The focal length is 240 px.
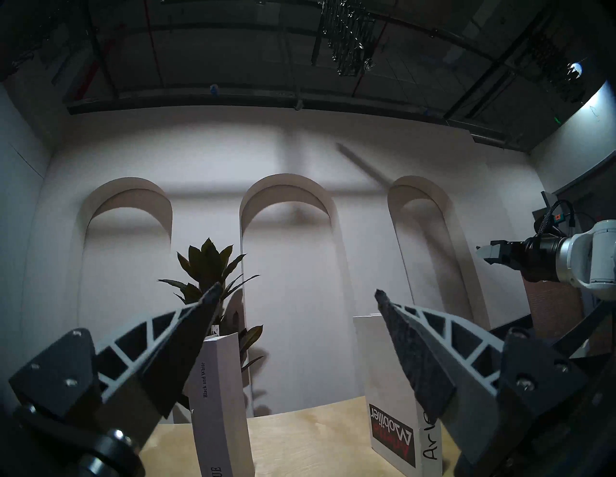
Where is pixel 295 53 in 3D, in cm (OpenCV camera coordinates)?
(-9.8, -286.2, 333.2)

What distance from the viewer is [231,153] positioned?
1.95 meters

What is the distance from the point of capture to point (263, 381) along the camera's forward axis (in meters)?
1.57

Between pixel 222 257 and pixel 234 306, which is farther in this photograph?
pixel 234 306

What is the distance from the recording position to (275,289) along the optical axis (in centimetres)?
182.2

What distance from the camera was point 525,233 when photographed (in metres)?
2.63

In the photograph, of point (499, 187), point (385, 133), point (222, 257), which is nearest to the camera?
point (222, 257)

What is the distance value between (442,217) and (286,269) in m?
1.77

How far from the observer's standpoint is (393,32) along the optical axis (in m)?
3.13

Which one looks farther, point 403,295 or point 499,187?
point 499,187

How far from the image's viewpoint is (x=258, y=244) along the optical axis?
6.297 feet

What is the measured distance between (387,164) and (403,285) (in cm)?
118.0

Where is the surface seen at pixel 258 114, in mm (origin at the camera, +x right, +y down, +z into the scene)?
(-415, -1174, 2163)

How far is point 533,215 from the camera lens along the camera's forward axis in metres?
2.80

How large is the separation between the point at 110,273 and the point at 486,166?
4.04m

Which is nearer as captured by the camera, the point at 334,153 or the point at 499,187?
the point at 334,153

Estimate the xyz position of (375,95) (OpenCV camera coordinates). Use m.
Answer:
(1.417, -2.708, 4.232)

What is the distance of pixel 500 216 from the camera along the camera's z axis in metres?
2.33

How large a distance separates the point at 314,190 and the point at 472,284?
174.0cm

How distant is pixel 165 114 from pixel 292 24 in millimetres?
2416

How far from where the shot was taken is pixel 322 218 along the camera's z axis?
6.941ft

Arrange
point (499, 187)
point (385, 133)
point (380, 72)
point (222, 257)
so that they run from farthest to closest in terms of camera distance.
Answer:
point (380, 72)
point (499, 187)
point (385, 133)
point (222, 257)

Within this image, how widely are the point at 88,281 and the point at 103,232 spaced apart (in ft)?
1.33
